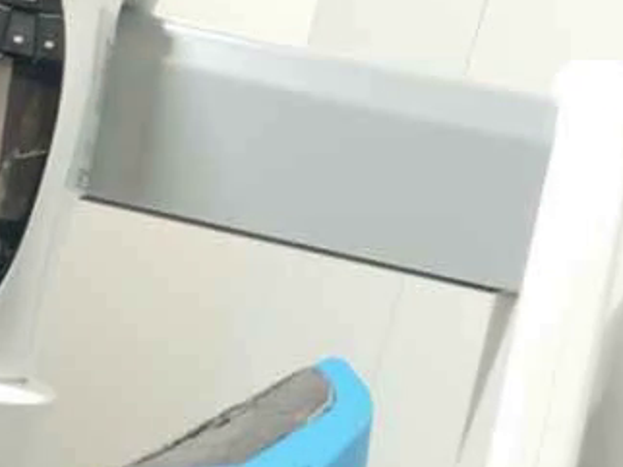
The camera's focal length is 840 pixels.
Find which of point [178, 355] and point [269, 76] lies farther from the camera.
point [178, 355]
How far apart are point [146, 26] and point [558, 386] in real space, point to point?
13.5 cm
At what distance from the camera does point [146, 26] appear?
21.7 cm
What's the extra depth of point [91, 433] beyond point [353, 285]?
63.6 cm
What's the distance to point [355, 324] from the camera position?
37.1 cm
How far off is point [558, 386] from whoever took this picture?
20.6 cm
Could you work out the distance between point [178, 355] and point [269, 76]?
82.1 cm
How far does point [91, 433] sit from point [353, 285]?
73.5 cm
